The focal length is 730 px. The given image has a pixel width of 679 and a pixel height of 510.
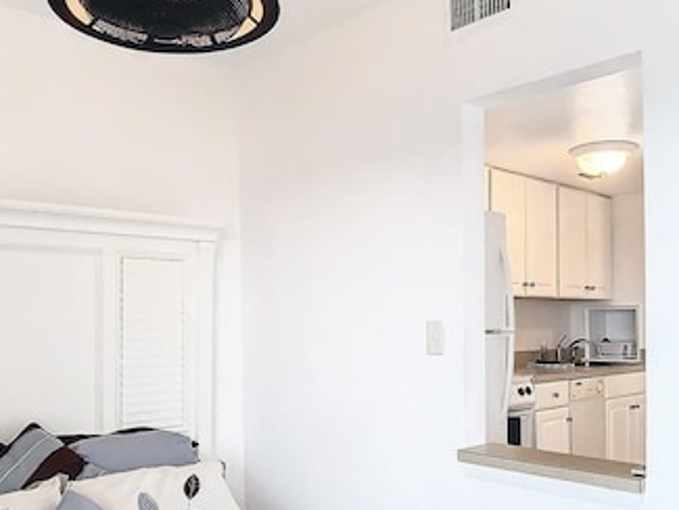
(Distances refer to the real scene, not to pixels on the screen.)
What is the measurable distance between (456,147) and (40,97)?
1.67 meters

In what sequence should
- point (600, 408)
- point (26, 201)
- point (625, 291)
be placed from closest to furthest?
point (26, 201) → point (600, 408) → point (625, 291)

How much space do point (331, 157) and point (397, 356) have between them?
899mm

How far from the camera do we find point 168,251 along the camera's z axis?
10.4 ft

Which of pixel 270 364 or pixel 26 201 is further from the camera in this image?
pixel 270 364

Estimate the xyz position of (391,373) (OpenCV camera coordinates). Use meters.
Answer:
(0.20, 0.46, 2.78)

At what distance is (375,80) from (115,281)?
1.32 metres

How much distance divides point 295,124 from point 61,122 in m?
0.98

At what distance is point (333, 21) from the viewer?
309cm

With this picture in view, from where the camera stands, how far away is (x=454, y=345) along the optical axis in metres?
2.57

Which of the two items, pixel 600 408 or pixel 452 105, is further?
pixel 600 408

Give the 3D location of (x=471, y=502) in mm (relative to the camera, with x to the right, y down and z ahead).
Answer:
(461, 868, 2463)

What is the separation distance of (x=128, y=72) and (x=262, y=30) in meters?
1.55

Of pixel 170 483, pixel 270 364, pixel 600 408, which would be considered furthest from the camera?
pixel 600 408

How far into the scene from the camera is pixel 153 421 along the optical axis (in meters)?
3.07

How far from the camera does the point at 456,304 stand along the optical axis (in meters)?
2.57

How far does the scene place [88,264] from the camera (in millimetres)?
2935

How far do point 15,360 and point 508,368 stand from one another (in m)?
2.12

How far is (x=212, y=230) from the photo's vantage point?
3258 mm

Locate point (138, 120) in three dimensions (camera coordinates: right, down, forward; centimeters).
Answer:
(-89, -58, 329)

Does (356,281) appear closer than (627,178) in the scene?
Yes

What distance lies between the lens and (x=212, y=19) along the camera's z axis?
76.4 inches

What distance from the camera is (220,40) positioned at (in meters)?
2.02
